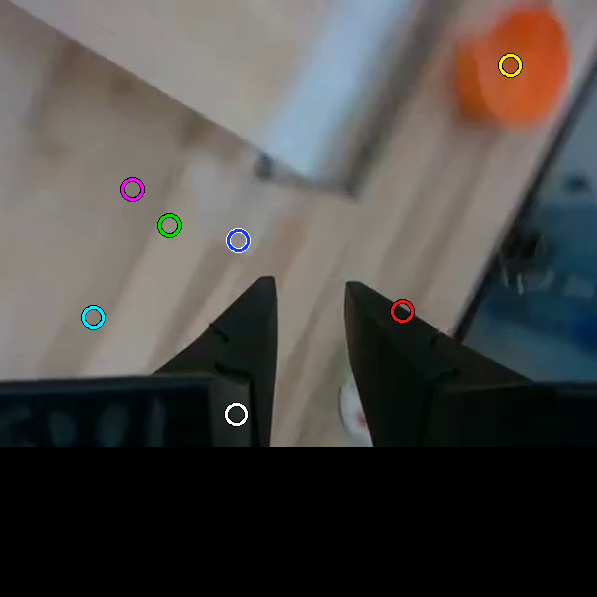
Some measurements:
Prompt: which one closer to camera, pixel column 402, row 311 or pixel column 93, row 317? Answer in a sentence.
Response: Comparing how far pixel column 402, row 311 and pixel column 93, row 317 are from the camera, the nearer is pixel column 402, row 311.

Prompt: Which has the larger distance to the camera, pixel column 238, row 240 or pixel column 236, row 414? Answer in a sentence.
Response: Of pixel column 238, row 240 and pixel column 236, row 414, the one sitting further away is pixel column 238, row 240.

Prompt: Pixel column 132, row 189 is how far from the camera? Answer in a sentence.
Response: Relative to the camera, pixel column 132, row 189 sits at a depth of 36 cm.

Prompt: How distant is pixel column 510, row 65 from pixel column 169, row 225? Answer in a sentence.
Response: The distance of pixel column 169, row 225 from pixel column 510, row 65 is about 44 cm.

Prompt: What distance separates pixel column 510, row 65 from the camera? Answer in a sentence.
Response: Along the camera's viewing axis, pixel column 510, row 65 is 50 cm out.

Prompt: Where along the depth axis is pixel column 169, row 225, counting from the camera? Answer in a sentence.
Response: Pixel column 169, row 225 is at a depth of 37 cm.

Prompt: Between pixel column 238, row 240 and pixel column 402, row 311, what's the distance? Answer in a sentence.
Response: Between pixel column 238, row 240 and pixel column 402, row 311, the distance is 33 cm.

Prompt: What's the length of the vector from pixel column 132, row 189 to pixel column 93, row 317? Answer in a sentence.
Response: From pixel column 132, row 189 to pixel column 93, row 317 it is 12 cm.

